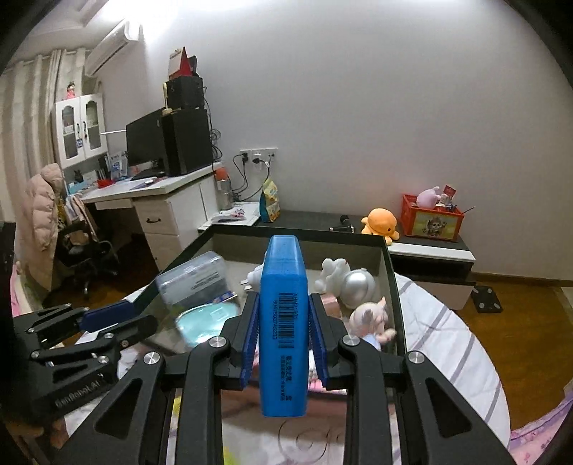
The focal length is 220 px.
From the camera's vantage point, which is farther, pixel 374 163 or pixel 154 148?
pixel 154 148

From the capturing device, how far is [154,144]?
121.7 cm

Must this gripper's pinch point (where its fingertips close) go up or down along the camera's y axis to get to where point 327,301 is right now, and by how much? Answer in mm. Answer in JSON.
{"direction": "down", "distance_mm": 20}

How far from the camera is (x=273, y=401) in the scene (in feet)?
0.286

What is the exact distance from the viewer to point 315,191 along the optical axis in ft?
4.158

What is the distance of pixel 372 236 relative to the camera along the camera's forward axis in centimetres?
30.0

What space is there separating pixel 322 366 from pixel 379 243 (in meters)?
0.265

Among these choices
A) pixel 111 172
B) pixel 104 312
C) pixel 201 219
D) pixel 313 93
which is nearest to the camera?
pixel 104 312

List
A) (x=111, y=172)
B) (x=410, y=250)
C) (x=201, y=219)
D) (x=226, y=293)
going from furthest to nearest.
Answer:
1. (x=111, y=172)
2. (x=201, y=219)
3. (x=410, y=250)
4. (x=226, y=293)

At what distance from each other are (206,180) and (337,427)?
50.27 inches

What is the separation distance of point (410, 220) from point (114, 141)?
253.0 cm

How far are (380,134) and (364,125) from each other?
0.320 ft

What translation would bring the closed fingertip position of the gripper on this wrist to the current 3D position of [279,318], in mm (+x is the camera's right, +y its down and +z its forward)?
(-2, -1, -27)

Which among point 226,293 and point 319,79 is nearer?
point 226,293

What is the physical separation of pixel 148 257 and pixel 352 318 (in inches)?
78.62

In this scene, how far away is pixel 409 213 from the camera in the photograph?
964 millimetres

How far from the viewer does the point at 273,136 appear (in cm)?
116.9

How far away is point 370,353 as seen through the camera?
0.068 metres

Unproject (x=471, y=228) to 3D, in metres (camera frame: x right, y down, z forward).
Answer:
(1.216, -0.112, 1.029)

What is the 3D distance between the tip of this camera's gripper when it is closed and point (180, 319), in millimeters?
144

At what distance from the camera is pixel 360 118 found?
3.205 feet

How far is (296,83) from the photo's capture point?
96.7 centimetres

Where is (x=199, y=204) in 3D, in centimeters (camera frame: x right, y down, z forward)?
(-46.2, -22.7, 116.1)

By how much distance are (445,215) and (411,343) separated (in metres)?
0.991

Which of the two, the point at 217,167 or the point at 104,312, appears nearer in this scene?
the point at 104,312

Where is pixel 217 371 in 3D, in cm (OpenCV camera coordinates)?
(-2.2, 4.4, 6.6)

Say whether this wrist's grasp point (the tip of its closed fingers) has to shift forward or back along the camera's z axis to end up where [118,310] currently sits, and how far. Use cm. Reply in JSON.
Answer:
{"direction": "forward", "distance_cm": 2.1}
